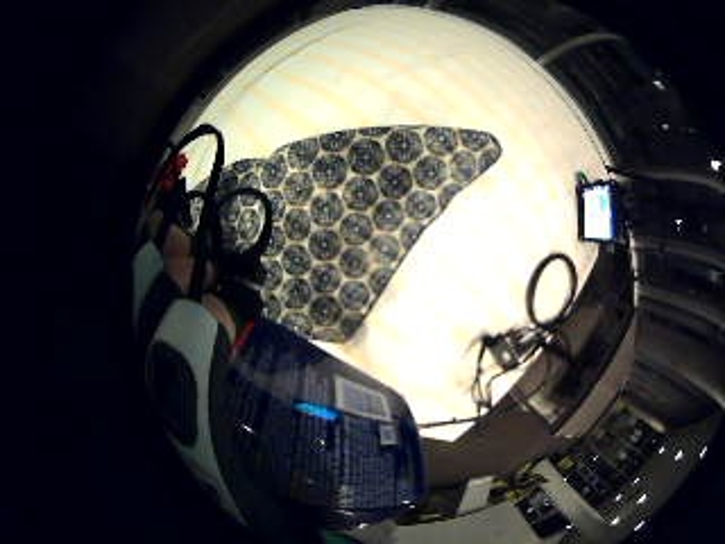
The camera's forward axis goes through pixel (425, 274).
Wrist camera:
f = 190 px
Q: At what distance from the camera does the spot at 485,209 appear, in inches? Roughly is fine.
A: I'd estimate 10 inches.
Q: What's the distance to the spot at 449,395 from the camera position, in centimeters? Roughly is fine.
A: Somewhere near 29 centimeters.
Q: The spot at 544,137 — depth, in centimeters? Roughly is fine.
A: The spot at 544,137 sits about 26 centimeters away.
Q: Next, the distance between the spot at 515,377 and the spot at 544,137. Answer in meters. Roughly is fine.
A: About 0.52 meters.
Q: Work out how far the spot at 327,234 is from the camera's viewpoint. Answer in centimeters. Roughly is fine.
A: Roughly 18 centimeters.
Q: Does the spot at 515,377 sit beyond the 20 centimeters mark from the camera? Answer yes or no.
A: yes
